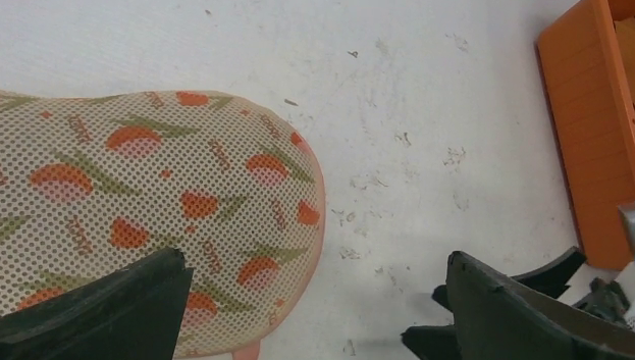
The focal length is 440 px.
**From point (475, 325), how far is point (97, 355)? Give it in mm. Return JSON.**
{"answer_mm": 92}

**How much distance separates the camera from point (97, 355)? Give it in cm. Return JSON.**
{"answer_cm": 9.2}

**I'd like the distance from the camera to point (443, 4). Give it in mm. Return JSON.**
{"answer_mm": 517}

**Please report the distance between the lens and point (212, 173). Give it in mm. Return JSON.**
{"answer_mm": 284}

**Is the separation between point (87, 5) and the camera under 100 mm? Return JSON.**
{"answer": false}

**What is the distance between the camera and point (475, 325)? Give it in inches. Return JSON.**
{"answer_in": 4.5}

